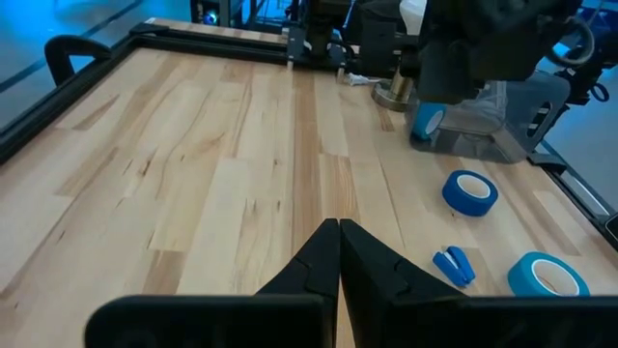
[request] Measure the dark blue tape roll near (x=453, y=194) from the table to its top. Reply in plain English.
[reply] It's 29mm tall.
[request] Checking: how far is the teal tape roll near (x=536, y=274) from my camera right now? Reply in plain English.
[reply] Around 308mm.
